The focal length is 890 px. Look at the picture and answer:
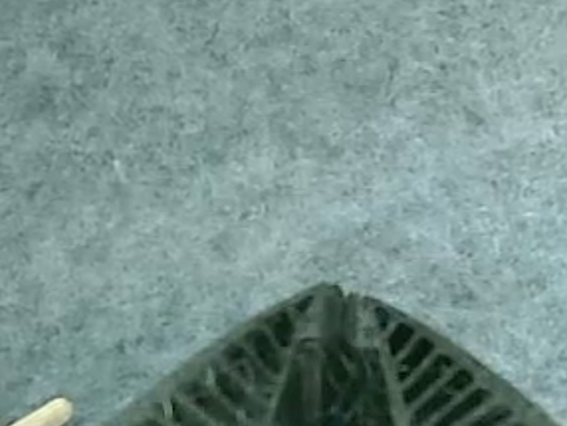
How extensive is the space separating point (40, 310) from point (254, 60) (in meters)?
0.08

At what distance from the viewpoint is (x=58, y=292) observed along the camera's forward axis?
211 millimetres

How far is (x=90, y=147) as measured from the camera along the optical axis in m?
0.22

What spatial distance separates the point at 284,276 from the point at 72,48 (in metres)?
0.08

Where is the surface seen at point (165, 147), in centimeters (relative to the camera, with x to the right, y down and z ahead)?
(-2.8, -1.6, 21.9)

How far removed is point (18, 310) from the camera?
21.1 centimetres

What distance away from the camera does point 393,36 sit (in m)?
0.22

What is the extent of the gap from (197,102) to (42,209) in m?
0.04

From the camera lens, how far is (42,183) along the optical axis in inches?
8.72

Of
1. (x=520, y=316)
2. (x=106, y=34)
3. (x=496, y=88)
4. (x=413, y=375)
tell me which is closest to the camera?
(x=413, y=375)

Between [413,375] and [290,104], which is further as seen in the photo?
[290,104]

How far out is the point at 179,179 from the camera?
0.21m

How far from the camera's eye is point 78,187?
0.22 metres

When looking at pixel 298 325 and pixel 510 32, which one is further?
pixel 510 32

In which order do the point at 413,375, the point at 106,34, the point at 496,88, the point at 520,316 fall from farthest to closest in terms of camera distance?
the point at 106,34, the point at 496,88, the point at 520,316, the point at 413,375

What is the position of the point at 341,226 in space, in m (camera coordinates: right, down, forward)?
(0.013, 0.003, 0.203)

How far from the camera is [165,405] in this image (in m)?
0.10

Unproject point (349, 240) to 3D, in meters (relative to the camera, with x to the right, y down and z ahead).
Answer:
(0.015, 0.006, 0.201)

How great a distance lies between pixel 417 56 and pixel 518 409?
0.440ft

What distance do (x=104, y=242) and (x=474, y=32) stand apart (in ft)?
0.33

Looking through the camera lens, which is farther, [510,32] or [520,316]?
[510,32]

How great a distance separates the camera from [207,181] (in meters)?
0.21

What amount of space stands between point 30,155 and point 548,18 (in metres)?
0.13
